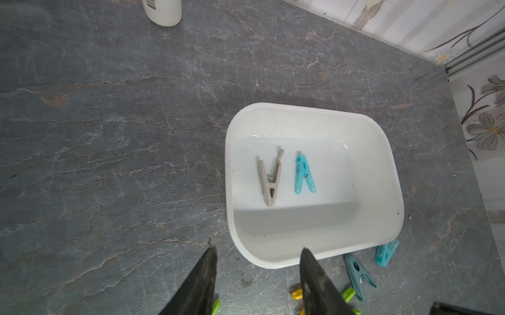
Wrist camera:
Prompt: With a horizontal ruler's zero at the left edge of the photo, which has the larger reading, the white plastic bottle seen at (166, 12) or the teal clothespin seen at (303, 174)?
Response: The teal clothespin.

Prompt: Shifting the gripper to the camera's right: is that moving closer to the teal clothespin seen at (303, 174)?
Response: Yes.

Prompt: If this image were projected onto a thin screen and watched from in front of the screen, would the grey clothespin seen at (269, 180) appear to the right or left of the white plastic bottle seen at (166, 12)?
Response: Right.

